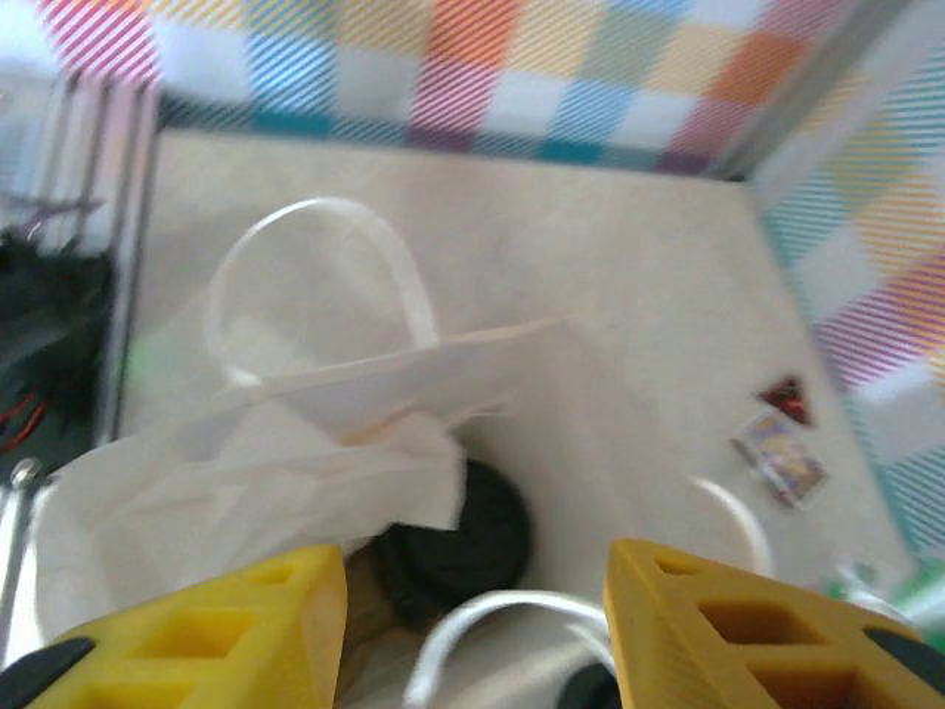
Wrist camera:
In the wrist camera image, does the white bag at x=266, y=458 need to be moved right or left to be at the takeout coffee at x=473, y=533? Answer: right
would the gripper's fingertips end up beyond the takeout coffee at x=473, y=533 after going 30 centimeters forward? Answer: yes
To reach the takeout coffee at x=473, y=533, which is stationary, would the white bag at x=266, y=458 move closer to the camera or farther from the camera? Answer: farther
